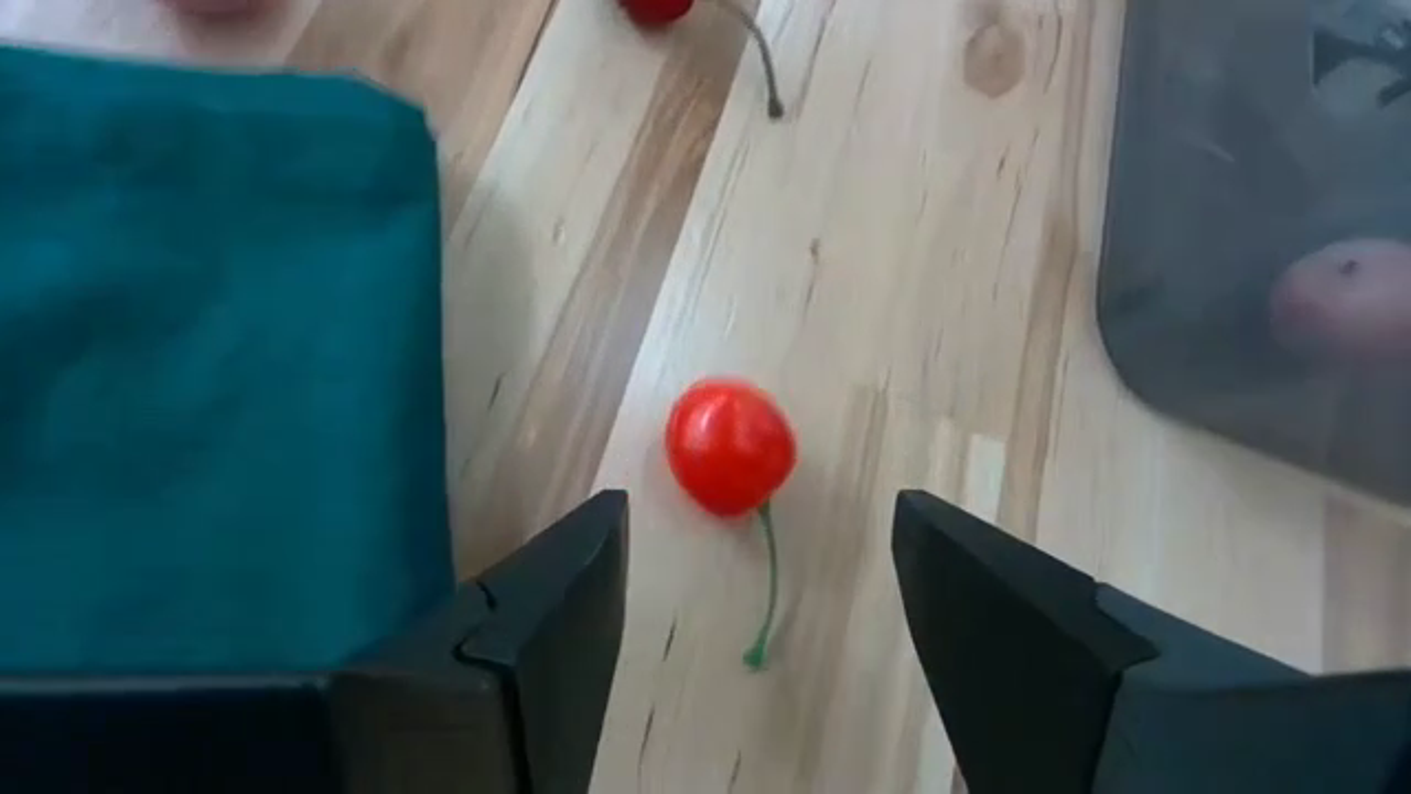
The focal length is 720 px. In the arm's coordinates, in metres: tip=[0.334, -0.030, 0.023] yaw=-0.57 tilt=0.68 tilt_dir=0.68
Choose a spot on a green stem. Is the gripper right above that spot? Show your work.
Green stem: at (770, 587)
Spot straight below the gripper: (717, 549)
Offset right in the picture ≈ 0.012 m
Offset up in the picture ≈ -0.007 m
Picture right, in the arm's axes = (cos(yaw), sin(yaw)) = (cos(-0.57), sin(-0.57)) = (0.842, -0.540)
Picture up, in the arm's axes = (-sin(yaw), cos(yaw)) = (0.540, 0.842)
Move = offset right × picture right + offset up × picture up = 0.012 × (0.842, -0.540) + (-0.007) × (0.540, 0.842) = (0.006, -0.012) m
New position = tip + move = (0.334, -0.030) + (0.006, -0.012) = (0.340, -0.042) m
Distance to move = √(0.006² + (-0.012)²) = 0.013 m
Lined up (within 0.02 m)? 0.013 < 0.02, so yes
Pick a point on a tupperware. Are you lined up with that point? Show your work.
Tupperware: at (1257, 201)
Spot straight below the gripper: (717, 549)
Offset right in the picture ≈ 0.161 m
Offset up in the picture ≈ 0.102 m
Picture right, in the arm's axes = (cos(yaw), sin(yaw)) = (cos(-0.57), sin(-0.57)) = (0.842, -0.540)
Picture up, in the arm's axes = (-sin(yaw), cos(yaw)) = (0.540, 0.842)
Move = offset right × picture right + offset up × picture up = 0.161 × (0.842, -0.540) + 0.102 × (0.540, 0.842) = (0.191, -0.001) m
New position = tip + move = (0.334, -0.030) + (0.191, -0.001) = (0.525, -0.031) m
Distance to move = √(0.191² + (-0.001)²) = 0.191 m
Lined up (within 0.02 m)? 0.191 ≥ 0.02, so no
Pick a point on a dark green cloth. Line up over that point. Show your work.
Dark green cloth: at (201, 356)
Spot straight below the gripper: (717, 549)
Offset right in the picture ≈ -0.091 m
Offset up in the picture ≈ 0.029 m
Picture right, in the arm's axes = (cos(yaw), sin(yaw)) = (cos(-0.57), sin(-0.57)) = (0.842, -0.540)
Picture up, in the arm's axes = (-sin(yaw), cos(yaw)) = (0.540, 0.842)
Move = offset right × picture right + offset up × picture up = -0.091 × (0.842, -0.540) + 0.029 × (0.540, 0.842) = (-0.061, 0.074) m
New position = tip + move = (0.334, -0.030) + (-0.061, 0.074) = (0.273, 0.044) m
Distance to move = √((-0.061)² + 0.074²) = 0.096 m
Lined up before the move (within 0.02 m)? 0.096 ≥ 0.02, so no
